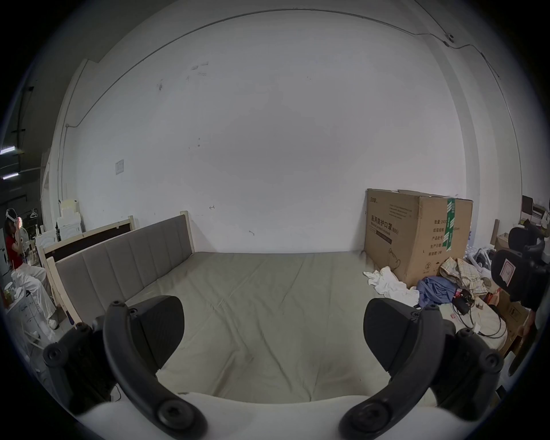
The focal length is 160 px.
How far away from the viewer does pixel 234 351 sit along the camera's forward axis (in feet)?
1.408

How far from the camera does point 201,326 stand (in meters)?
0.532

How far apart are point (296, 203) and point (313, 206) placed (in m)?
0.135

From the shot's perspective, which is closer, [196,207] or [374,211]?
[374,211]

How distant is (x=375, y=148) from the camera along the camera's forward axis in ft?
3.400

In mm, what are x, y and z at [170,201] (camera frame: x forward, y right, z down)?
(1338, -1003, -183)

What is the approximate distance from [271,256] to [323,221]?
486mm

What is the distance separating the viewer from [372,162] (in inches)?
41.99

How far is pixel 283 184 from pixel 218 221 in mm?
623

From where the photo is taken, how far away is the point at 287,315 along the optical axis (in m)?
0.611

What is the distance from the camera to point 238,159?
1.193 m

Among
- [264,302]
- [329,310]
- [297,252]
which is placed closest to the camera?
[329,310]

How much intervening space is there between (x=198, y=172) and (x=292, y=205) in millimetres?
841

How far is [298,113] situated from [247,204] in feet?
2.685

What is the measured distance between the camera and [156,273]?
88.0cm

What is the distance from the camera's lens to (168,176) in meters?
1.288

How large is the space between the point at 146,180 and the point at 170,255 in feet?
3.033

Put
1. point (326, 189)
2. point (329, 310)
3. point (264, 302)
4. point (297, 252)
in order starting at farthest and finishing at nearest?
point (297, 252) > point (326, 189) > point (264, 302) > point (329, 310)

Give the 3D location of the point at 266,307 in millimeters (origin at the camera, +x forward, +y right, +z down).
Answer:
(669, -40, 393)

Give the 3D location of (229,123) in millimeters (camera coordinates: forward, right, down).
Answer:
(1135, -373, -789)

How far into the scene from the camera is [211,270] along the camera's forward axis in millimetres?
1027

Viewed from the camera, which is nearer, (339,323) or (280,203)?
(339,323)
